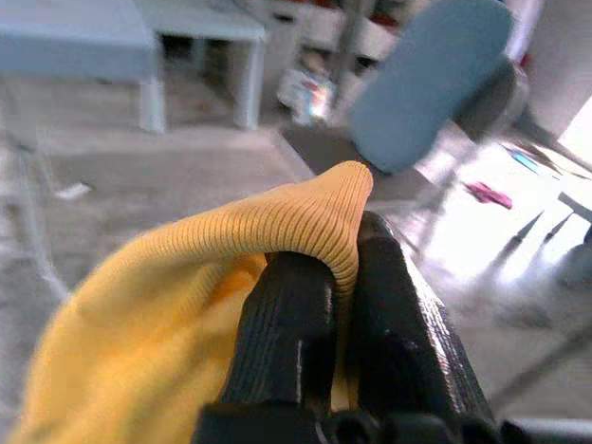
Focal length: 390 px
Input: what is distance of pixel [14, 23] to the camera
Output: Looks like 15.3 inches.
Input: What's the distance from my viewpoint to pixel [142, 278]?
Output: It's about 3.4 inches away.
Input: Pixel [81, 316] is less than 3 inches from camera, true? Return a boolean.
Output: False
Input: Distance of pixel [399, 206] from the lens?
Output: Around 35.4 inches.
Input: distance from camera to pixel [140, 265]?
Output: Looks like 3.4 inches.
Input: Measure the straight-line distance from pixel [142, 278] to pixel [81, 316].
Output: roughly 0.9 inches
